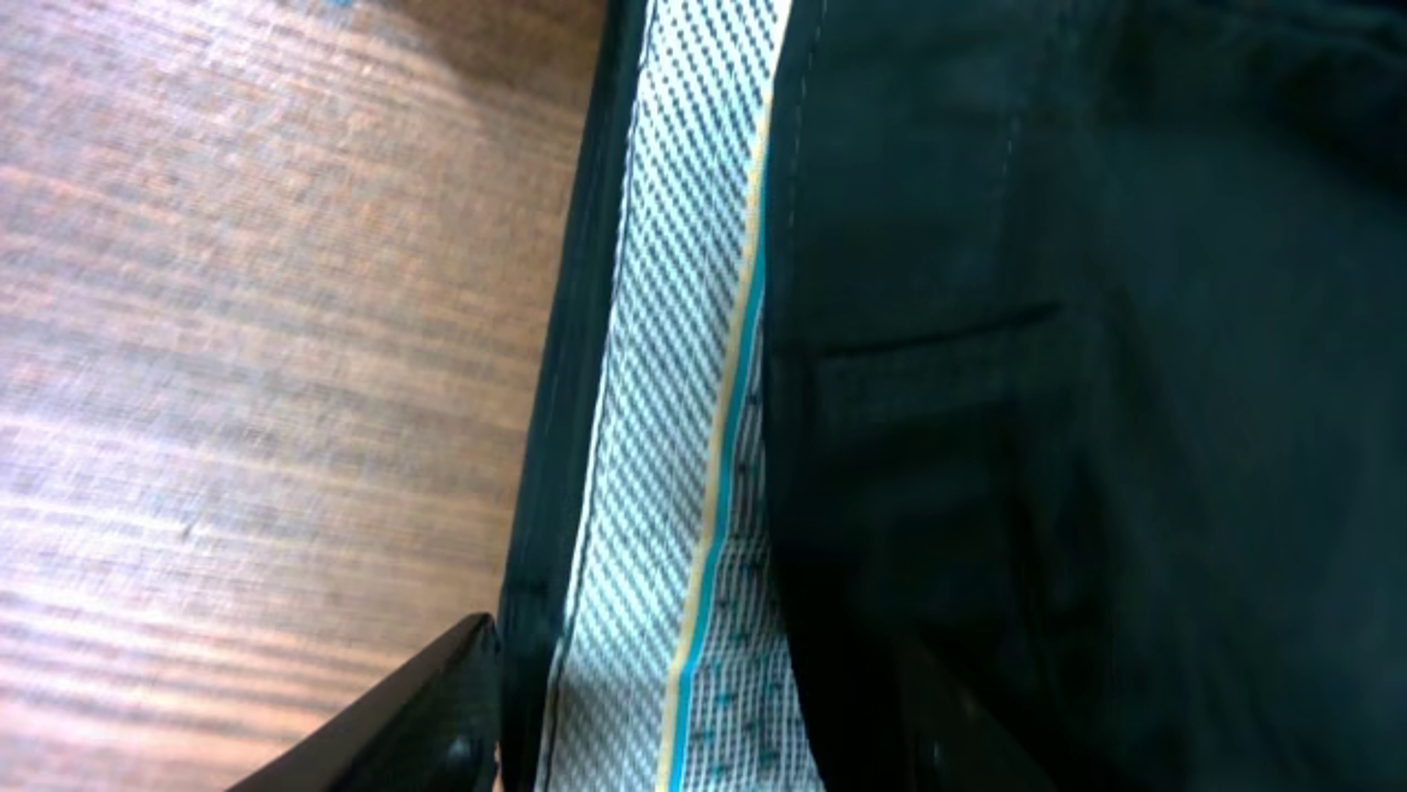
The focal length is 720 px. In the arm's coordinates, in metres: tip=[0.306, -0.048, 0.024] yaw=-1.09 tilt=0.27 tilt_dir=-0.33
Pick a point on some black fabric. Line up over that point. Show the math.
Black fabric: at (1087, 337)
Where the gripper would land: (684, 608)
Error right in the image ≈ 0.079 m
Error up in the image ≈ 0.034 m
Image right, in the arm's axes = (cos(yaw), sin(yaw)) = (cos(-1.09), sin(-1.09)) = (0.462, -0.887)
Image up, in the arm's axes = (-sin(yaw), cos(yaw)) = (0.887, 0.462)
Move = error right · image right + error up · image up = 0.079 · (0.462, -0.887) + 0.034 · (0.887, 0.462) = (0.067, -0.054) m
New position = tip + move = (0.306, -0.048) + (0.067, -0.054) = (0.373, -0.102) m
Length of the move = √(0.067² + (-0.054)²) = 0.086 m
Lined up to begin with (within 0.02 m)? 0.086 ≥ 0.02, so no
